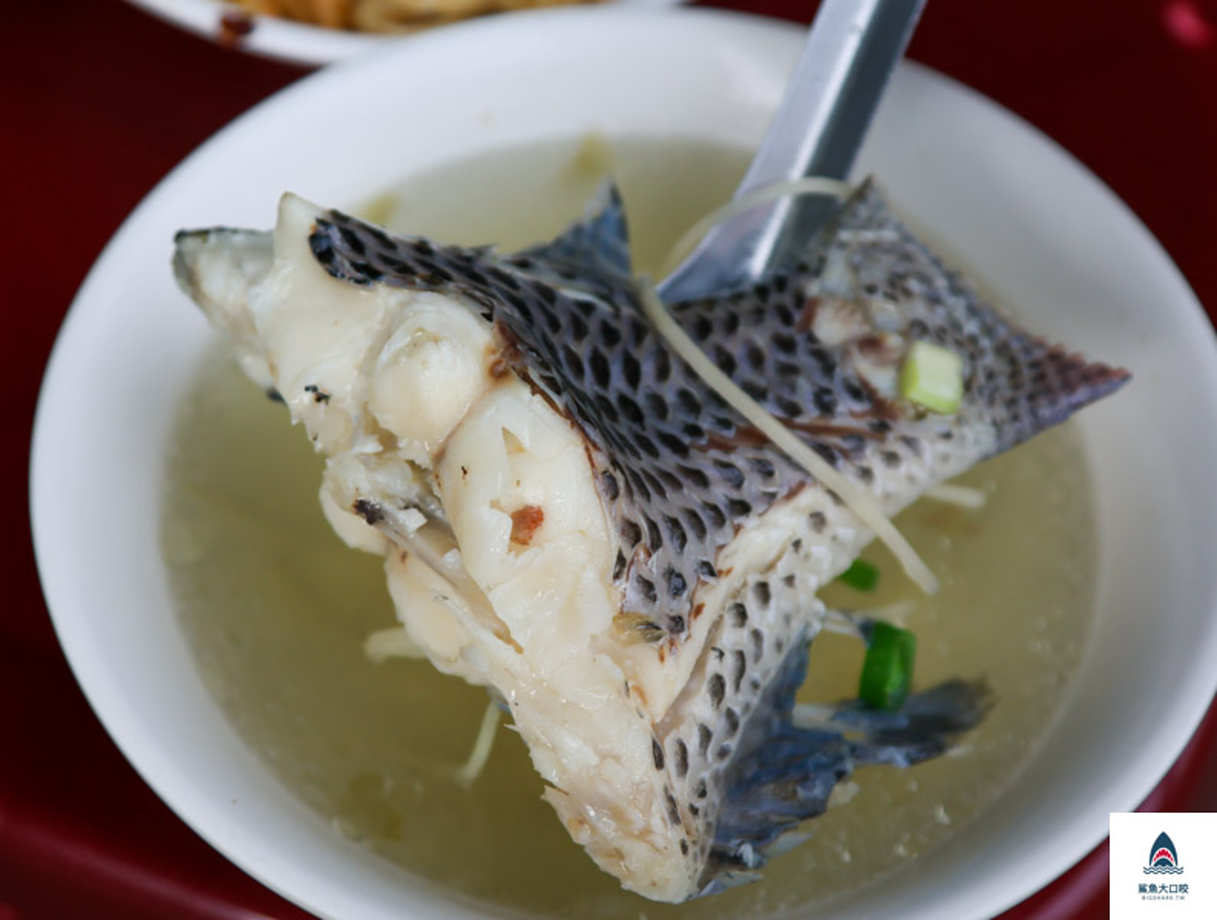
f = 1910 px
- Compute the real length of the piece of fish. In centimetres, please. Format: JSON
- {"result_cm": 10.0}
- Wider than 3.6 cm? I mean the piece of fish. Format: JSON
- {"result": true}
- Range to the chopped green onion at 888,667 (centimetres)? Format: JSON
- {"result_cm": 23.8}
- To grasp the chopped green onion at 888,667, what opening width is needed (centimetres)? Format: JSON
- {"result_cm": 0.6}
